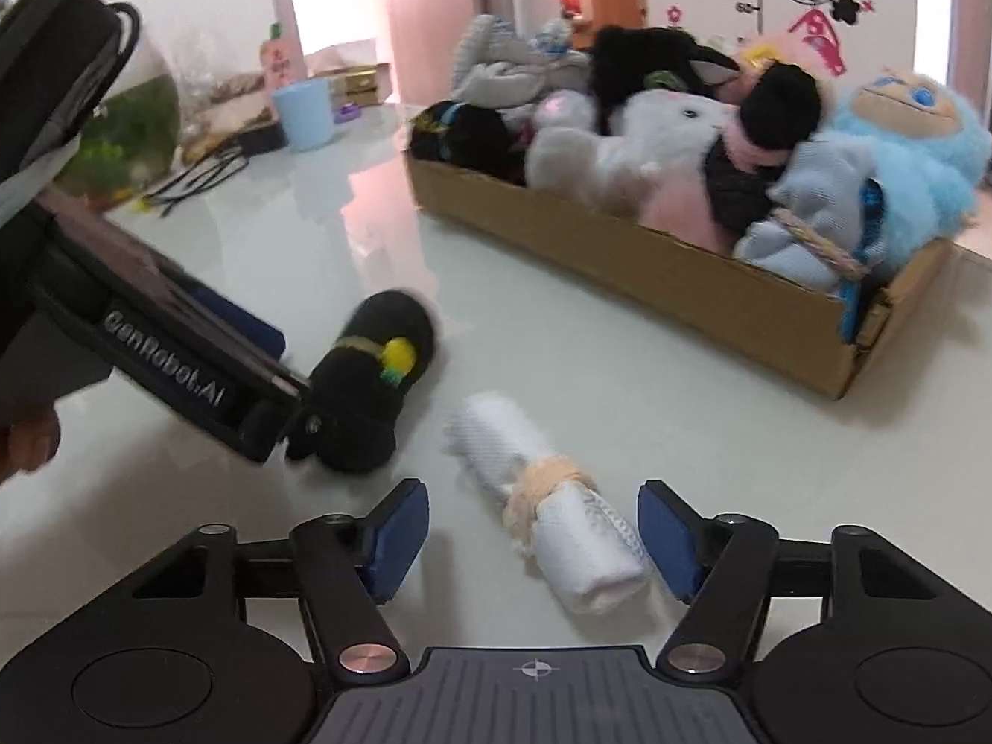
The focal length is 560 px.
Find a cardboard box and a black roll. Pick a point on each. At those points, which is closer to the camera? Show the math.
Cardboard box: at (687, 285), depth ≈ 21.9 cm
Black roll: at (374, 382), depth ≈ 19.2 cm
Depths: 19.2 < 21.9
Closer: black roll
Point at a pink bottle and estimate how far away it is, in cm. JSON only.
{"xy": [281, 58], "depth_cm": 70.4}
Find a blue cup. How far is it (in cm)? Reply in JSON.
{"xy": [303, 114], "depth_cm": 58.1}
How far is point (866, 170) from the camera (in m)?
0.171
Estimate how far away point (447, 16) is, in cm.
192.2
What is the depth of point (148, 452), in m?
0.207
